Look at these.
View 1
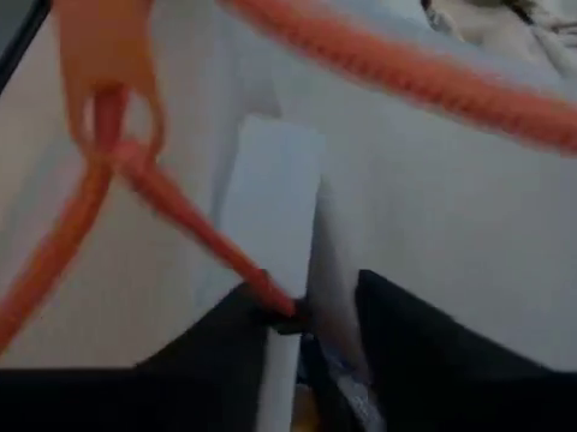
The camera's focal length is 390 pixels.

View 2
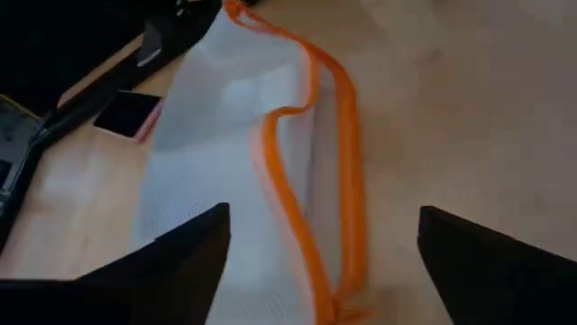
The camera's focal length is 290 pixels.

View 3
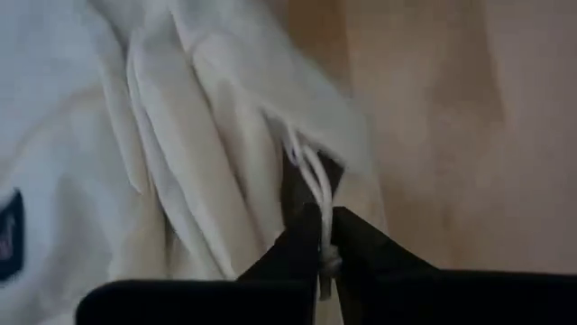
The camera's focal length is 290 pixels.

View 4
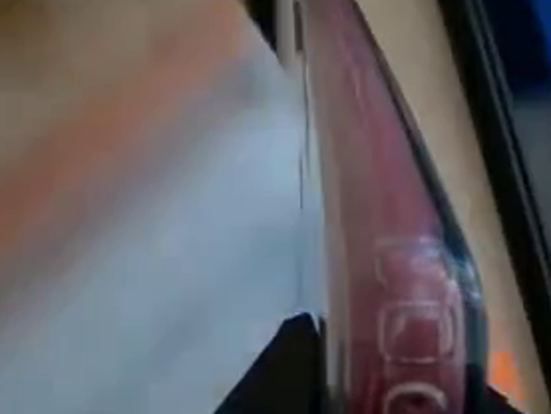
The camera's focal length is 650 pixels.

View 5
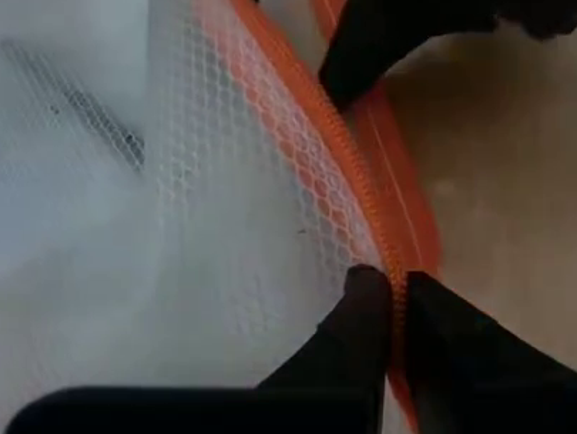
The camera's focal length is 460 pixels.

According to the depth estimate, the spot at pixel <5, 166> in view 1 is 0.300 meters from the camera.
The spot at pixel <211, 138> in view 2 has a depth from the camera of 0.308 meters.
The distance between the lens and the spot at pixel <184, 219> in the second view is 0.277 meters.
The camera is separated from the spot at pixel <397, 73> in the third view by 0.198 meters.
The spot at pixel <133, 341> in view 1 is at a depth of 0.240 meters.
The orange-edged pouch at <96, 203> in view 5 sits 0.201 meters from the camera.
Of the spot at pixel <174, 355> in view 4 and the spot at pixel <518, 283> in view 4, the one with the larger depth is the spot at pixel <518, 283> in view 4.
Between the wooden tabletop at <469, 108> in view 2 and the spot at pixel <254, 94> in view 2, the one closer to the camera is the wooden tabletop at <469, 108> in view 2.
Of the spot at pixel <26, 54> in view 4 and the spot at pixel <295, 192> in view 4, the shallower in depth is the spot at pixel <26, 54> in view 4.
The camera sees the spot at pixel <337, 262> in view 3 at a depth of 0.084 meters.
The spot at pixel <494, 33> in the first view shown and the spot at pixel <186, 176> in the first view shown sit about 0.233 meters from each other.
